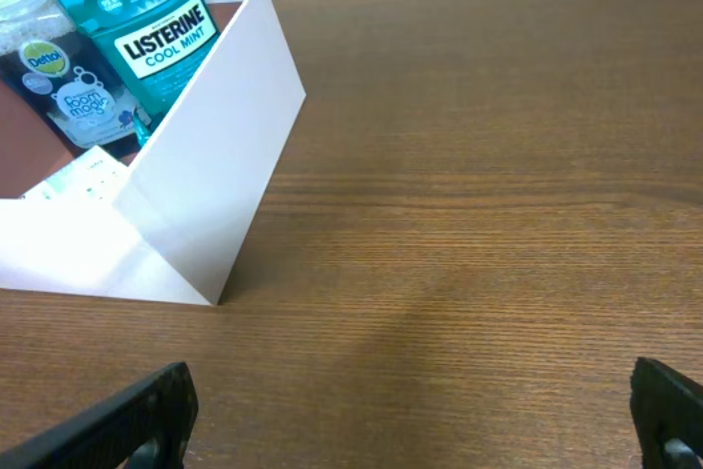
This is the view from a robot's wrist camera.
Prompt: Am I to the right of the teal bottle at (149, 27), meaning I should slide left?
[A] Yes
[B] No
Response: A

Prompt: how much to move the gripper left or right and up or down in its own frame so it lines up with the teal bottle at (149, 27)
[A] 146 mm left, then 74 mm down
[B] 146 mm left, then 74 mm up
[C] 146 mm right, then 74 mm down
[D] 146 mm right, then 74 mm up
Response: B

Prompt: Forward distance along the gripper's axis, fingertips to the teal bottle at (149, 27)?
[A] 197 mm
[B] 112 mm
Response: A

